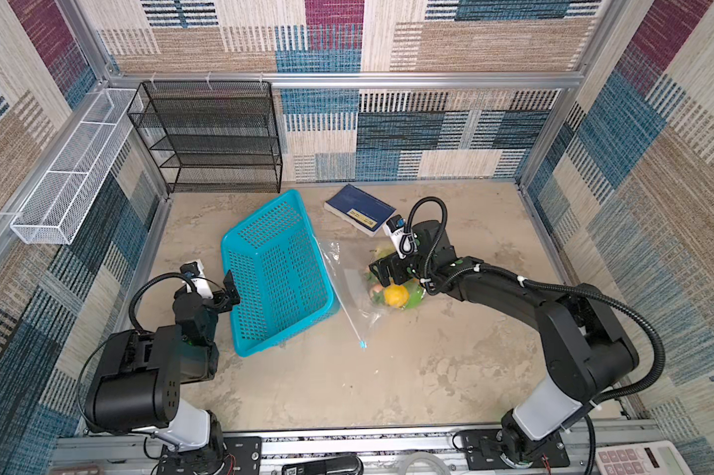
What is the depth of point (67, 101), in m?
0.825
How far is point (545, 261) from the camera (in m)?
1.042
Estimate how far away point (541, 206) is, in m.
1.183
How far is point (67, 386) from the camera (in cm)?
81.1
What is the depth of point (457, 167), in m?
1.235
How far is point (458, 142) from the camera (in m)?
1.157
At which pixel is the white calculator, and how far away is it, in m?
(647, 473), 0.708 m
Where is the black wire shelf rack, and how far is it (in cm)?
(203, 137), 111.8 cm
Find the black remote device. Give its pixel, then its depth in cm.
(349, 467), 68.5 cm
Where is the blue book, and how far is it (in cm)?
(359, 209), 114.5 cm
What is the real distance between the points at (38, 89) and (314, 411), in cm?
85.9
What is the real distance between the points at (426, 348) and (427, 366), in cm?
4.0
